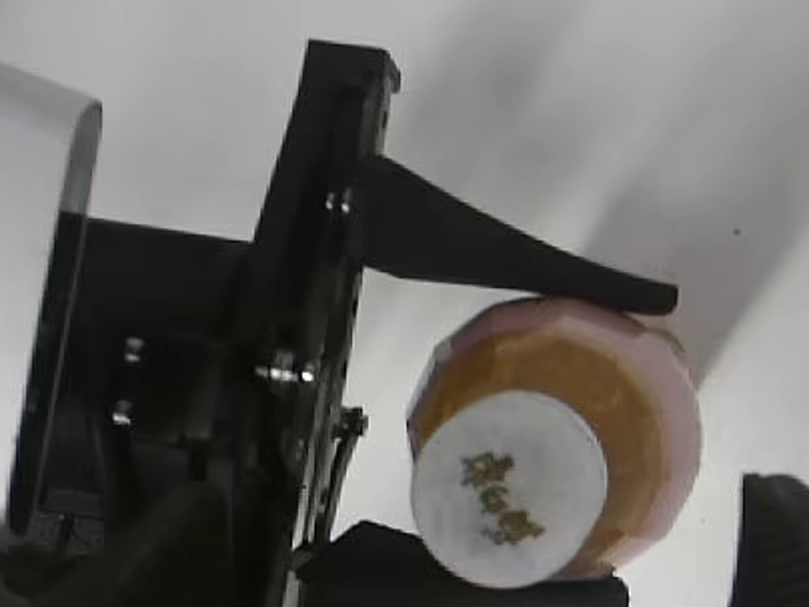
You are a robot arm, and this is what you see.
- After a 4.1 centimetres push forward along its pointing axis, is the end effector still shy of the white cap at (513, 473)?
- No
